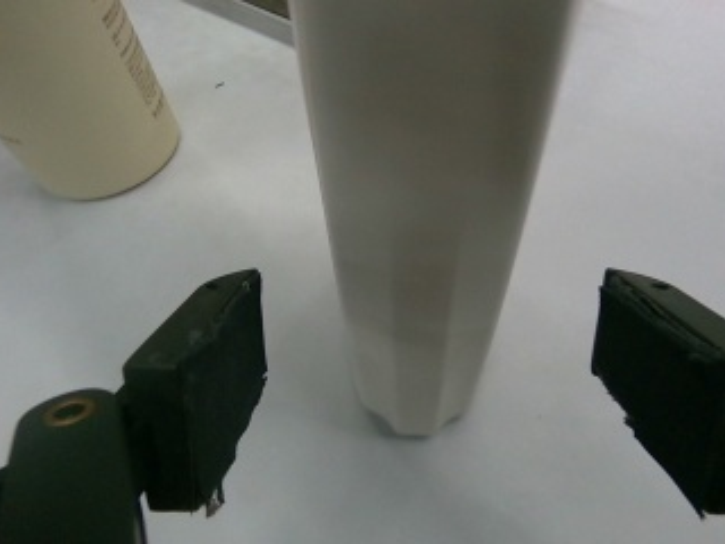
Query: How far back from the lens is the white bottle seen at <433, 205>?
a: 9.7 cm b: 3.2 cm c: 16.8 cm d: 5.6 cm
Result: a
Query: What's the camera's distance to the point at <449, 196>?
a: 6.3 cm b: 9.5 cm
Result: b
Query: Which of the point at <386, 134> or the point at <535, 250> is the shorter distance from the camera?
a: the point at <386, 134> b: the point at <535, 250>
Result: a
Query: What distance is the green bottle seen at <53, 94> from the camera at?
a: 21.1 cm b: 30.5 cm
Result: a
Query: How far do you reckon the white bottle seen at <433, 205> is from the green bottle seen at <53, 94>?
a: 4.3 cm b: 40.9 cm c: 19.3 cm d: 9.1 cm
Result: c
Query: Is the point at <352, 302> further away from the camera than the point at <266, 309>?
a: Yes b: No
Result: b
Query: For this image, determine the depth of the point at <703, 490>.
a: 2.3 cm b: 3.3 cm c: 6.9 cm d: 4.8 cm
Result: c
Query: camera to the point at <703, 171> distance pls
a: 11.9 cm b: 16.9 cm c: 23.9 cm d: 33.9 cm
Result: c
